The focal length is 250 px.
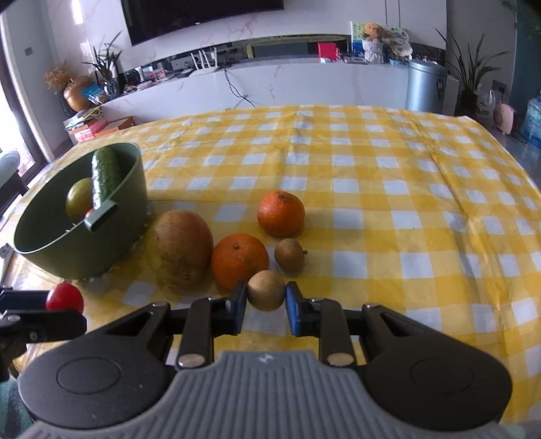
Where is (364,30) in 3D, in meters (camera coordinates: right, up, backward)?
(0.658, 1.330, -1.224)

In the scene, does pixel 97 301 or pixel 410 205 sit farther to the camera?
pixel 410 205

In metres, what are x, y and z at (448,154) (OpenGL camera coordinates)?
(0.289, 0.115, -0.313)

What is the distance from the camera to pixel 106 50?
57.10 inches

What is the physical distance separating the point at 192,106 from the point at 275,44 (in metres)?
0.77

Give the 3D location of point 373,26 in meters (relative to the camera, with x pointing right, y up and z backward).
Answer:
(0.706, 1.332, -1.171)

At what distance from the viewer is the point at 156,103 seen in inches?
64.67

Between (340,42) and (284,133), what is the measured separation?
159.7 cm

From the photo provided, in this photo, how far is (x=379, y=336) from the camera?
0.07m

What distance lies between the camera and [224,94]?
1.55 metres

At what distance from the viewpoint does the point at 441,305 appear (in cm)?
16.4

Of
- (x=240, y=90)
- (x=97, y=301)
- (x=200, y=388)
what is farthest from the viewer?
(x=240, y=90)

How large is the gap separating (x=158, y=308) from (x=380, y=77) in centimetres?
173.6

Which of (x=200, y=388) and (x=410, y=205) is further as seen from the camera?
(x=410, y=205)

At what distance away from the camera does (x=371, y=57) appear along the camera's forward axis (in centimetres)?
129.9

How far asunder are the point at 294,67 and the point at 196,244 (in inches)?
62.03

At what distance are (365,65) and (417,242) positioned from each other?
60.83 inches

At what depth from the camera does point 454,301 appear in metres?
0.16

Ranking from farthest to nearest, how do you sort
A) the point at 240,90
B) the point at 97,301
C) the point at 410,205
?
the point at 240,90
the point at 410,205
the point at 97,301

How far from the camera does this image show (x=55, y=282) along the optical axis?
23.0 centimetres

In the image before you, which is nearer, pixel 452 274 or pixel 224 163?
pixel 452 274

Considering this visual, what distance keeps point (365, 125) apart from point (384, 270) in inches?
11.77

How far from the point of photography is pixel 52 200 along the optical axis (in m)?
0.27
